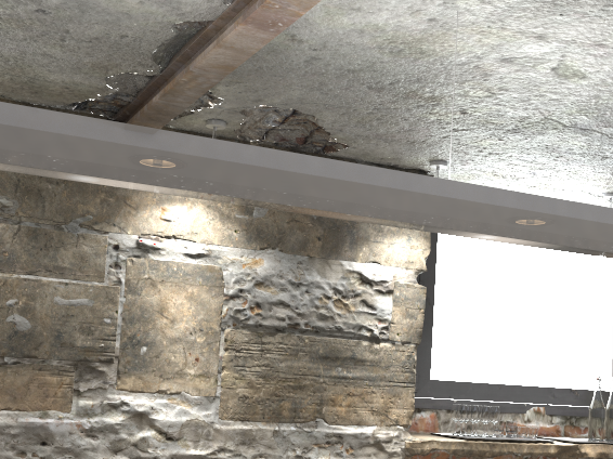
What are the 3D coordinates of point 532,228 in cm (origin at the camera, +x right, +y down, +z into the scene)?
(53, 0, 224)

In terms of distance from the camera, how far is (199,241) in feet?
11.5

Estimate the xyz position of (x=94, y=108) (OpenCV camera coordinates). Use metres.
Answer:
(-0.74, -0.42, 3.46)

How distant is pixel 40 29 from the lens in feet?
8.57

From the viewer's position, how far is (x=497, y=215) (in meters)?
2.20

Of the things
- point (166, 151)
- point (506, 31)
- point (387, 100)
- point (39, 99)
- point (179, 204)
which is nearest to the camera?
point (166, 151)

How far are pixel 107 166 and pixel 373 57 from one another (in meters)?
1.01

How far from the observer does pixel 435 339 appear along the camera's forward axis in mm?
4311

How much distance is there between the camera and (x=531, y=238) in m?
2.23

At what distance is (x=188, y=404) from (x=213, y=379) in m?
0.13

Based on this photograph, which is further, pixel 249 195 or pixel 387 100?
pixel 387 100

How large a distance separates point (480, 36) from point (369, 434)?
5.94 ft

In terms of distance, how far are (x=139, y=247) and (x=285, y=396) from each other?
0.77 m

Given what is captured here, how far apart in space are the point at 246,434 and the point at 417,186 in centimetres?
167

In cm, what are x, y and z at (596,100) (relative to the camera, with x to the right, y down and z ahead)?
(86, -38, 283)

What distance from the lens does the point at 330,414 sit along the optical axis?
363cm

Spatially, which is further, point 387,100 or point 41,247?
point 41,247

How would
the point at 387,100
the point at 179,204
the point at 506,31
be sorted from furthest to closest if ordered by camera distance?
1. the point at 179,204
2. the point at 387,100
3. the point at 506,31

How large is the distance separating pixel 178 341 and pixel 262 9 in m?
1.63

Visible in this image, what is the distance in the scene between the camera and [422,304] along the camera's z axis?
3835 millimetres

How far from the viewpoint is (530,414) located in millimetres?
4432

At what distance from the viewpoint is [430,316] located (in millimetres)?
4278

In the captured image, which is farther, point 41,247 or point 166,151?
point 41,247
